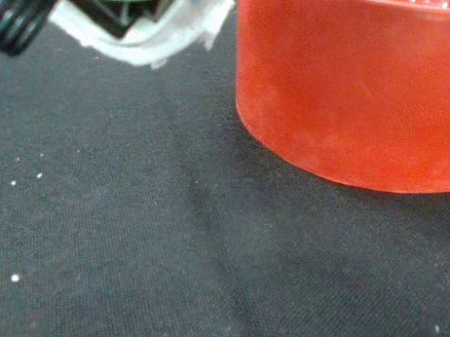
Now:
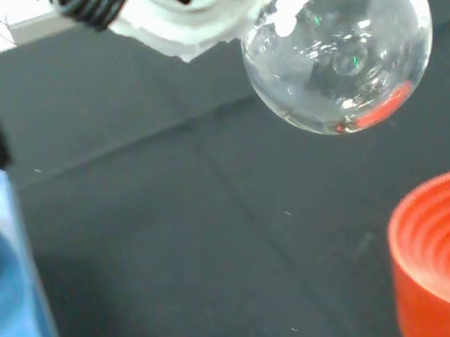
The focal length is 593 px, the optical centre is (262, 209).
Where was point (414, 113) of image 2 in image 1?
out of view
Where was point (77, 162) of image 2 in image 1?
out of view
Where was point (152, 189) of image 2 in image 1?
out of view
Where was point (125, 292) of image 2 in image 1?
out of view
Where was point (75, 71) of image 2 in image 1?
out of view
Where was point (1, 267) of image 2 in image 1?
out of view
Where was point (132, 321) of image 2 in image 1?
out of view
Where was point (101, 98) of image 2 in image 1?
out of view
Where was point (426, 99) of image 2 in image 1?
out of view
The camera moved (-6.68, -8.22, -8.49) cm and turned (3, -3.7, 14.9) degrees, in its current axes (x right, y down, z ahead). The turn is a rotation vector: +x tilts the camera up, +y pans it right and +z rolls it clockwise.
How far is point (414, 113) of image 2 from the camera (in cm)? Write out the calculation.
Match in image 1: out of view, so can't triangulate
Estimated depth: about 42.8 cm
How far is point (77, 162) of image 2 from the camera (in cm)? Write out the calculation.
Match in image 1: out of view, so can't triangulate
Estimated depth: about 46.7 cm
